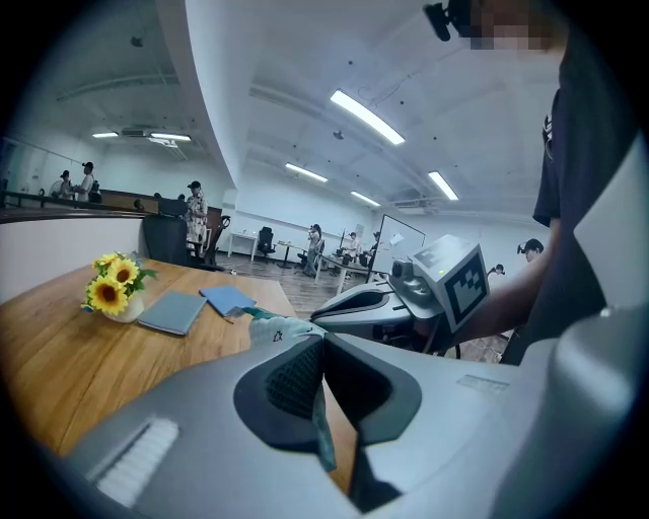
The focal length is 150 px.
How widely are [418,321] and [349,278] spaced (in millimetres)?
3849

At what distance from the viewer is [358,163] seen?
374.2 centimetres

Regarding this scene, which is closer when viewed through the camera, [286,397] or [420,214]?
[286,397]

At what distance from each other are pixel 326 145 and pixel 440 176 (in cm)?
268.6

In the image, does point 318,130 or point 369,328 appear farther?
point 318,130

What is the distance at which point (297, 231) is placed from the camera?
17.583ft

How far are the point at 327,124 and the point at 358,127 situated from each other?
0.626 m

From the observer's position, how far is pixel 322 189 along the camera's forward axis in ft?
17.708

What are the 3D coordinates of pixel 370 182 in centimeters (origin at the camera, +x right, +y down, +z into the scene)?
(152.7, -250.4, 462.1)

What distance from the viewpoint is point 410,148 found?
8.707 feet

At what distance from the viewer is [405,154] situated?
289.8cm

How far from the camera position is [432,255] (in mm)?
145

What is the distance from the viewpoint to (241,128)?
7.651 ft

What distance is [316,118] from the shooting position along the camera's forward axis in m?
2.319

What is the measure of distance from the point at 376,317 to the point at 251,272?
3893 millimetres

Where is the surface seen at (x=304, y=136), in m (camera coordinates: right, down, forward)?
(-0.454, -2.852, 2.979)

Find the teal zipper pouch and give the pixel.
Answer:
(271, 327)

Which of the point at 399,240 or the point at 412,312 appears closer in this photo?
the point at 412,312
